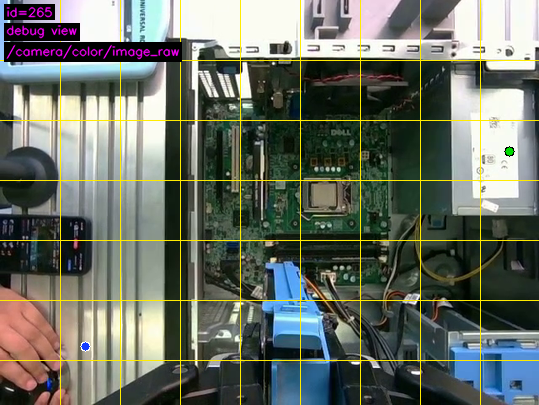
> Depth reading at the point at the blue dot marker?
45.5 cm
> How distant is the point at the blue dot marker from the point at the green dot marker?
55.3 cm
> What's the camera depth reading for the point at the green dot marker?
30.4 cm
